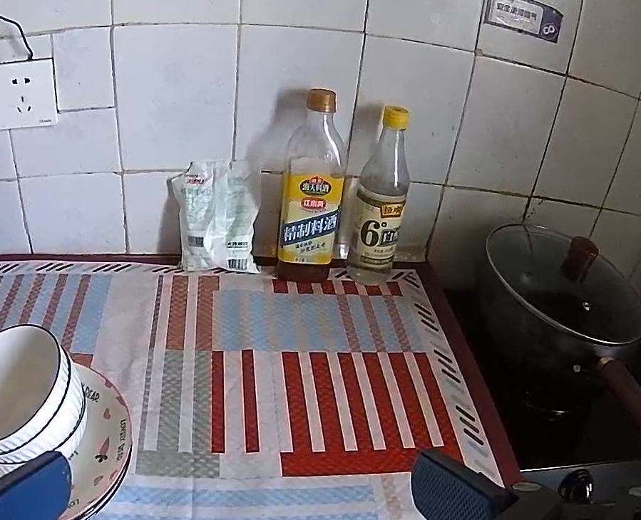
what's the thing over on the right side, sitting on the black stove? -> it's a dark pot with a glass lid.
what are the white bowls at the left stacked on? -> a patterned plate
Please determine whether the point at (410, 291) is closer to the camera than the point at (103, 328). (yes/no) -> no
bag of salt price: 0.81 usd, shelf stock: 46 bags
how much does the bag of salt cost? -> the bag of salt costs 0.81 usd.
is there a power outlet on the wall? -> yes, there is
